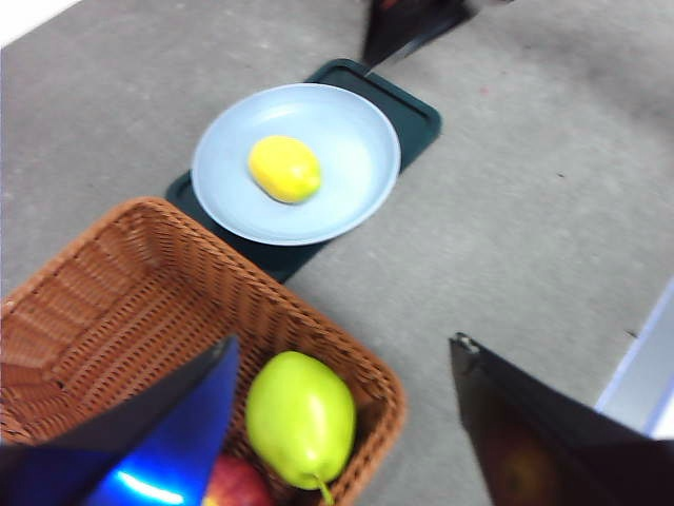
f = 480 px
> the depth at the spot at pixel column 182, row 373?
9.0 centimeters
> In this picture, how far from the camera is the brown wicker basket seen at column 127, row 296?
42.5 centimeters
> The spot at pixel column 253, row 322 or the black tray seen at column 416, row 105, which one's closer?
the spot at pixel column 253, row 322
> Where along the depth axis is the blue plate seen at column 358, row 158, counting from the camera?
48.8 centimeters
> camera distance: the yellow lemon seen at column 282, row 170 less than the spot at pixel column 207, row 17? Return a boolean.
true
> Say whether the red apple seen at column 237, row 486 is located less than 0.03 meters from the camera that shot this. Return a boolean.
false
